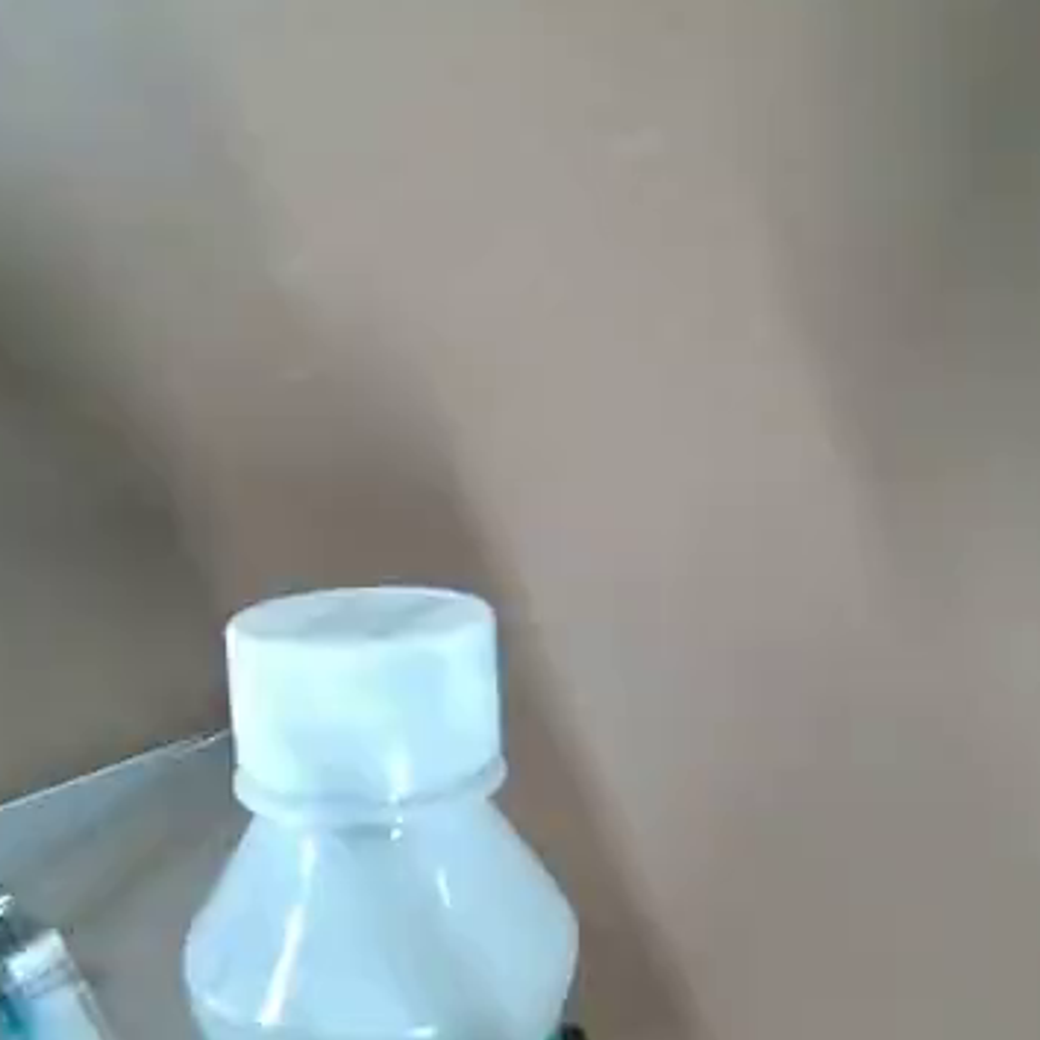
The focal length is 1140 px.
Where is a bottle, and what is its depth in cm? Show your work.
Location: (386, 941)
Endpoints: (186, 981), (571, 981)
Size in pixels = 571 - 186 = 385 px
True size ≈ 4.2 cm
Depth = focal length × true size / size in pixels = 1140 × 4.2 / 385 = 12.4 cm
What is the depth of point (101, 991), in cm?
21.4
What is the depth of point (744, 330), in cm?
25.9
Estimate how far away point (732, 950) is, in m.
0.305
